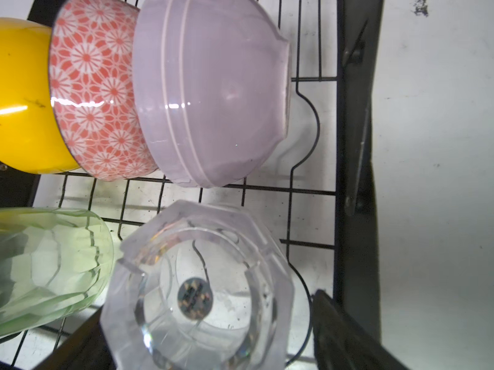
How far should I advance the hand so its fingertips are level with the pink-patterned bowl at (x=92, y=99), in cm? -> 5.1
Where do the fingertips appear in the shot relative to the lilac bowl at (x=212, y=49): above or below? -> below
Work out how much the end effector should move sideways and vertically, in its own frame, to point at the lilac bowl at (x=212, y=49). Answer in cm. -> 0.2 left, 9.5 up
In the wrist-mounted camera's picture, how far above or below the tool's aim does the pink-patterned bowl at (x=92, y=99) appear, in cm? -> 7.5 up
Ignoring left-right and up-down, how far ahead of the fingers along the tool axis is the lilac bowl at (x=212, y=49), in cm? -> 4.1
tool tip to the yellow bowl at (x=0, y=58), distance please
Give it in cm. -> 18.1
